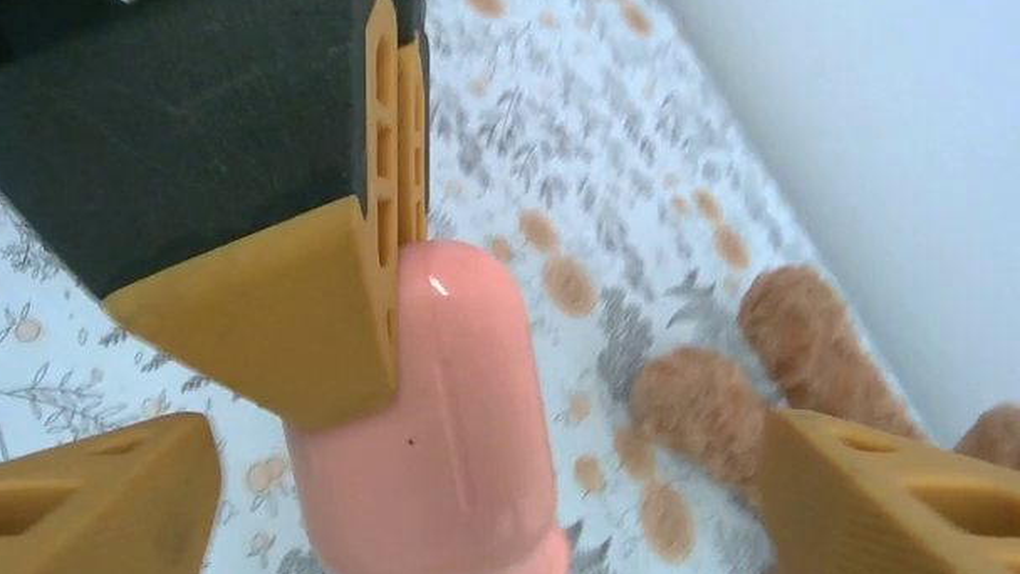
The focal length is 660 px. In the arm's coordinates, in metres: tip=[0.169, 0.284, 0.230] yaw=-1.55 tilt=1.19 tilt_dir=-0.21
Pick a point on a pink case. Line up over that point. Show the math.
Pink case: pixel (433, 492)
Going straight down, the gripper lands at: (435, 476)
Gap right in the image ~ 0.001 m
Gap up in the image ~ -0.002 m
Image right, in the arm's axes = (cos(yaw), sin(yaw)) = (cos(-1.55), sin(-1.55)) = (0.021, -1.000)
Image up, in the arm's axes = (-sin(yaw), cos(yaw)) = (1.000, 0.021)
Move = gap right * image right + gap up * image up = 0.001 * (0.021, -1.000) + (-0.002) * (1.000, 0.021) = (-0.002, -0.001) m
Goal = tip + move = (0.169, 0.284) + (-0.002, -0.001) = (0.167, 0.283) m
Length of the move = sqrt((-0.002)**2 + (-0.001)**2) = 0.002 m
Lined up already (within 0.02 m)? 0.002 < 0.02, so yes
